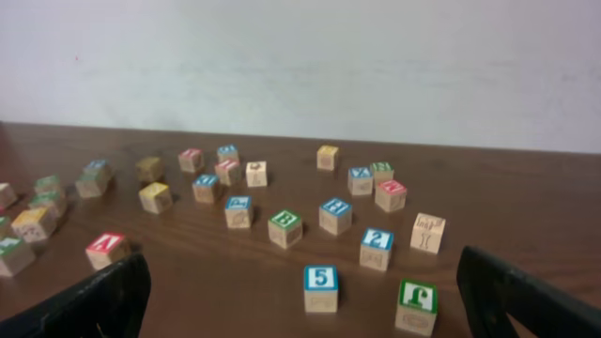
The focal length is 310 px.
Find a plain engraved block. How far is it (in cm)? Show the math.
Position in the image: (428, 226)
Edge pixels: (422, 250), (431, 216)
Size in the image = √((431 − 422)² + (250 − 216)²) = 35 px
Physical size ≈ 4.0 cm
Distance = focal length × physical size / size in the image = 310 × 4.0 / 35 = 35.4 cm
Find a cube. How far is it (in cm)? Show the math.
Position in the image: (377, 242)
Edge pixels: (371, 268), (380, 230)
Size in the image = √((380 − 371)² + (268 − 230)²) = 39 px
Physical size ≈ 4.1 cm
Distance = focal length × physical size / size in the image = 310 × 4.1 / 39 = 32.6 cm
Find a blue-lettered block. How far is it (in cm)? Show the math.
Position in the image: (336, 209)
Edge pixels: (335, 198), (335, 235)
Size in the image = 235 − 198 = 37 px
Physical size ≈ 4.5 cm
Distance = focal length × physical size / size in the image = 310 × 4.5 / 37 = 37.7 cm
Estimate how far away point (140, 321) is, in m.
0.085
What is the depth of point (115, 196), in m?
0.476
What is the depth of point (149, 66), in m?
0.654
